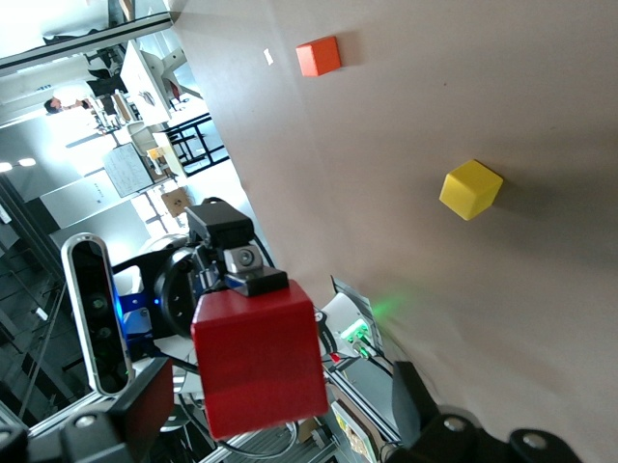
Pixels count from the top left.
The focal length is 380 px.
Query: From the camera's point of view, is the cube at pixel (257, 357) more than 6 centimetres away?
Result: yes
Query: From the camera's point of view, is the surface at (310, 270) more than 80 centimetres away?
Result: yes
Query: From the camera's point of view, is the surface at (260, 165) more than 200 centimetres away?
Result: no
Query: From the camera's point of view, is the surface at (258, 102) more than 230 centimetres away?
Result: no
